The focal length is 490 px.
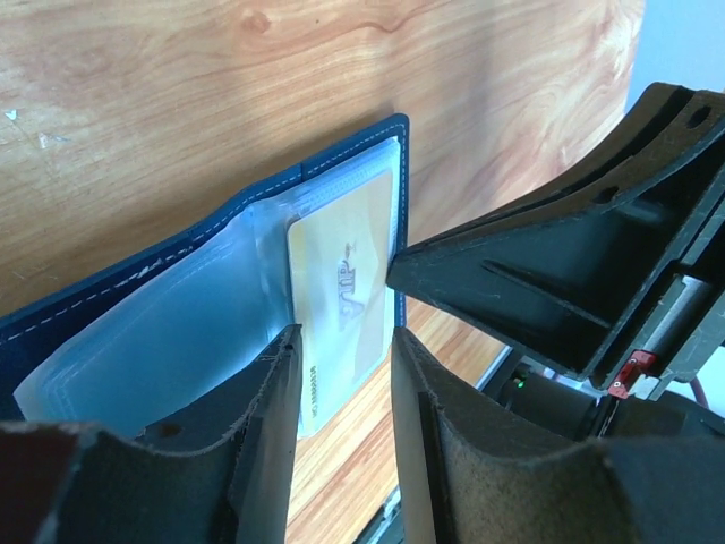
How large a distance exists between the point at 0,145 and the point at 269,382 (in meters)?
0.069

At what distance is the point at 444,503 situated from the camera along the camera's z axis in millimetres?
62

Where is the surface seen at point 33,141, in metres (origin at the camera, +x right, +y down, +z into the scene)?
(-0.066, -0.026, 0.096)

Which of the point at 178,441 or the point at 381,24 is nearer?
the point at 178,441

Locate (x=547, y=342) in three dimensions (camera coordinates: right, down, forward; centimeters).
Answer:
(6.9, 2.7, 18.4)

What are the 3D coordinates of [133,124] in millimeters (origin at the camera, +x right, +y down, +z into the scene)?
(-52, -34, 110)

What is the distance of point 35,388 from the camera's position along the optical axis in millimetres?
99

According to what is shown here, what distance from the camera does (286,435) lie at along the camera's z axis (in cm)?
10.4

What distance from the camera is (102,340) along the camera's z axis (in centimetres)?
10.8

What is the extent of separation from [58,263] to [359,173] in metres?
0.093

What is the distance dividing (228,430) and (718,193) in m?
0.152

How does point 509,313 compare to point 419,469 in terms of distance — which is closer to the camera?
point 419,469

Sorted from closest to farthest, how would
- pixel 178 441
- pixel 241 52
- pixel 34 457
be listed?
pixel 34 457
pixel 178 441
pixel 241 52

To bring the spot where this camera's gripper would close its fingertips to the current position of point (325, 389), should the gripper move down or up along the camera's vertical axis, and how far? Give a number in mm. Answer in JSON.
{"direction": "down", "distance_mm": 25}

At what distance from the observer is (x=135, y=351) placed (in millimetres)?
115

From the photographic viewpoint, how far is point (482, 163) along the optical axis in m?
0.258

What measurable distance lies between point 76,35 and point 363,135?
9.4 cm

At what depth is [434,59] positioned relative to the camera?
0.196m

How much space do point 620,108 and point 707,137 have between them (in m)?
0.352

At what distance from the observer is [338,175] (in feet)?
0.516

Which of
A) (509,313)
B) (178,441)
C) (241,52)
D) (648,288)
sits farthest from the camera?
(509,313)

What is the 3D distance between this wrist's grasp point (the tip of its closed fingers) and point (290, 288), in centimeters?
2.2

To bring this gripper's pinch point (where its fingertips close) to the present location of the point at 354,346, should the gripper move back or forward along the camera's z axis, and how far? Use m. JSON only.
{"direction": "forward", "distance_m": 0.041}

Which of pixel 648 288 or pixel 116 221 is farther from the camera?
pixel 648 288

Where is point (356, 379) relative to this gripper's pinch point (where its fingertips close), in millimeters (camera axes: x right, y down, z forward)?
(2, 25, 50)

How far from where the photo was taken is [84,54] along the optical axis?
0.322 ft
